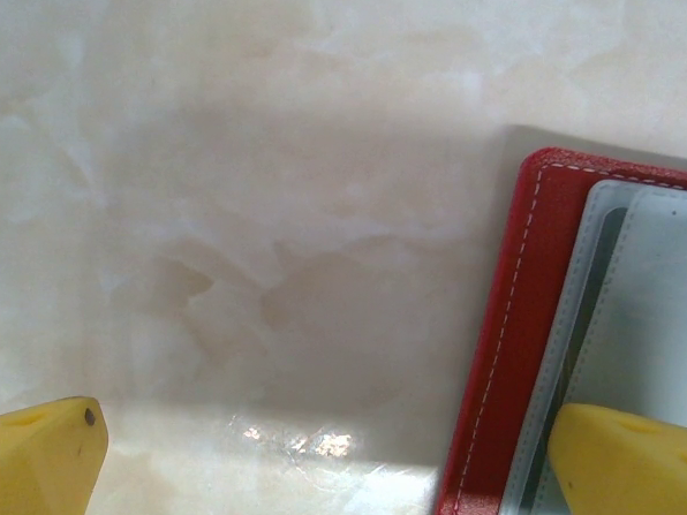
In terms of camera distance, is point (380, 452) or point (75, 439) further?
point (380, 452)

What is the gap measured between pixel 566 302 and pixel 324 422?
0.059m

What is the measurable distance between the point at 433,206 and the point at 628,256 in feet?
0.128

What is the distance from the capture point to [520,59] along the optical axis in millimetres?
93

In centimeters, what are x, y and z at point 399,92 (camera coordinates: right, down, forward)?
(1.2, -3.4, 9.5)

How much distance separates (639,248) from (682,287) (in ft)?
0.040

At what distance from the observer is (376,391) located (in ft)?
0.338

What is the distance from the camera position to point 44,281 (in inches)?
4.05

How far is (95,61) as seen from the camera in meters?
0.096

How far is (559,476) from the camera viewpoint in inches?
3.72

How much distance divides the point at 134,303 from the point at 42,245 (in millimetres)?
25

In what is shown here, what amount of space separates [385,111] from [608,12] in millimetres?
48

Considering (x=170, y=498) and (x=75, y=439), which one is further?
(x=170, y=498)

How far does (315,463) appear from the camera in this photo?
10.6 centimetres

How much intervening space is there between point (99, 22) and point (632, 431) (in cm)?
13.2

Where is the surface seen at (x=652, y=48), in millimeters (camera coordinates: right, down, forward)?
(62, -42, 92)

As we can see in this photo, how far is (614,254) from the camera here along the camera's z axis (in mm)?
91

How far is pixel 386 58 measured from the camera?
0.308 feet

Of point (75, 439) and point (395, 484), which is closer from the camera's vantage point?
point (75, 439)

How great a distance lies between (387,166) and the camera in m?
0.097

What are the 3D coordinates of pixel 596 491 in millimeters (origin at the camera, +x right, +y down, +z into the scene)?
(46, 42, 83)
